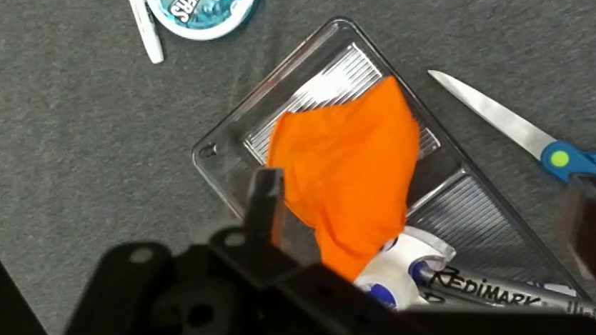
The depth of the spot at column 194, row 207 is 15.7 inches.
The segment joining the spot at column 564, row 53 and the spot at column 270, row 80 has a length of 7.3 inches.
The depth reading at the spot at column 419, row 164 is 13.4 inches.
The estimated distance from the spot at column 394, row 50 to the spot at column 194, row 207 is 7.3 inches.
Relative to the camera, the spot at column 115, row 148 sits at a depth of 15.9 inches.
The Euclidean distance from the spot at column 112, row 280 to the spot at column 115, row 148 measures 12.6 inches.
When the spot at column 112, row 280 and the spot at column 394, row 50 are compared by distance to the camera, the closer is the spot at column 112, row 280.
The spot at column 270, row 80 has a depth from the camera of 13.9 inches.
